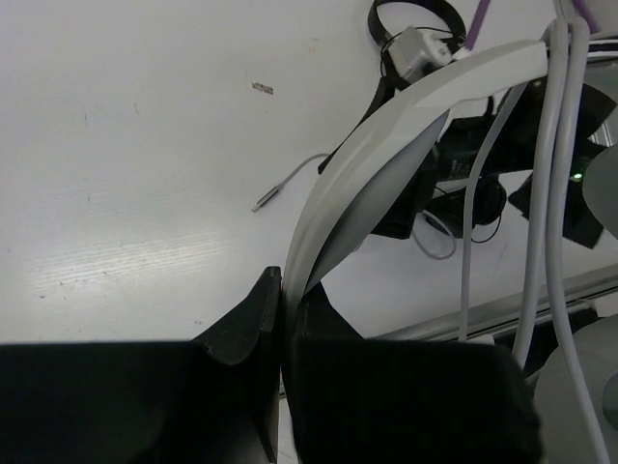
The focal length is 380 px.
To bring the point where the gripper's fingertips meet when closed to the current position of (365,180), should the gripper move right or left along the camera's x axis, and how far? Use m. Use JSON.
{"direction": "right", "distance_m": 0.021}

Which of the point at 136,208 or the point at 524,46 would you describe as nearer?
the point at 524,46

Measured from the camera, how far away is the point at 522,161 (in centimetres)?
34.1

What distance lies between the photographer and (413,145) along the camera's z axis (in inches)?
3.99

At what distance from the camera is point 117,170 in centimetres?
49.3

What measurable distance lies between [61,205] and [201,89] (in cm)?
23.8

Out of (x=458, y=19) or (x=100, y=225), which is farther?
(x=458, y=19)

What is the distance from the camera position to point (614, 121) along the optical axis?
69.5 centimetres

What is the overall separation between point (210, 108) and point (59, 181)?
216 mm

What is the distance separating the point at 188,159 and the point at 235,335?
47.4cm

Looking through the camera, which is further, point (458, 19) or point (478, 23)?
point (478, 23)

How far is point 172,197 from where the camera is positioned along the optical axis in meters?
0.505

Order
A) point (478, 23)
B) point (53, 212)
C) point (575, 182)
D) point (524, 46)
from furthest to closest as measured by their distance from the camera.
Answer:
point (478, 23), point (53, 212), point (575, 182), point (524, 46)

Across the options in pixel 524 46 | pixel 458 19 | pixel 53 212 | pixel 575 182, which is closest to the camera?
pixel 524 46

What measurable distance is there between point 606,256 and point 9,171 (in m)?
0.914

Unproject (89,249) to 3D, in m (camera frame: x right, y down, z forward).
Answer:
(-0.279, 0.018, 0.478)

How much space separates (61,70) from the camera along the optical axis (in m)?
0.488

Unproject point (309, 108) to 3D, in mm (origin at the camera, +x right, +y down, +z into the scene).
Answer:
(1, -186, 557)

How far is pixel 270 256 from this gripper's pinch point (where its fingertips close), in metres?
0.380

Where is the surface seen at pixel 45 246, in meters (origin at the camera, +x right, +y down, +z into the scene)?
(-0.327, 0.014, 0.467)

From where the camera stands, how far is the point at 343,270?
0.547m

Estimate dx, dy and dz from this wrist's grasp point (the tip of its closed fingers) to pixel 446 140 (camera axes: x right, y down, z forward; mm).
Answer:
(127, -100, 183)

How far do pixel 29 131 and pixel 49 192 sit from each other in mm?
81

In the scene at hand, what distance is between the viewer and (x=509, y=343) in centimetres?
58.5

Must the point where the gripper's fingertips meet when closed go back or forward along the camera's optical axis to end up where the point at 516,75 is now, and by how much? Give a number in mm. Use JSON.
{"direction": "back", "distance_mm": 54}

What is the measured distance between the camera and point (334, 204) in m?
0.101

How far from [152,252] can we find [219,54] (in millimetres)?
293
